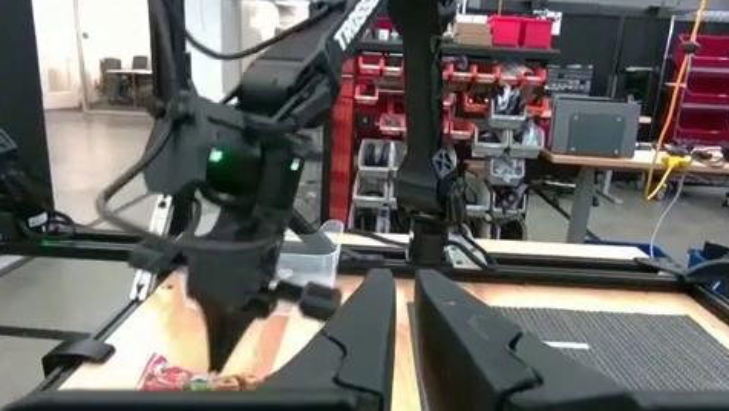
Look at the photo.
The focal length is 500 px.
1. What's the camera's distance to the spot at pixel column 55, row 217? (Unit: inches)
Approximately 29 inches.
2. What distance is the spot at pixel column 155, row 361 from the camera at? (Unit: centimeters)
Approximately 48 centimeters.
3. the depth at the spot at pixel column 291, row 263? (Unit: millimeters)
Approximately 561 millimeters.
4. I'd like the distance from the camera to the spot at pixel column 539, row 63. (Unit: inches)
Approximately 86 inches.
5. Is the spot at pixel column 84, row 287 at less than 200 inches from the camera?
Yep.
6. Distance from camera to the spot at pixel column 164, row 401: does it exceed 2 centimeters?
Yep.
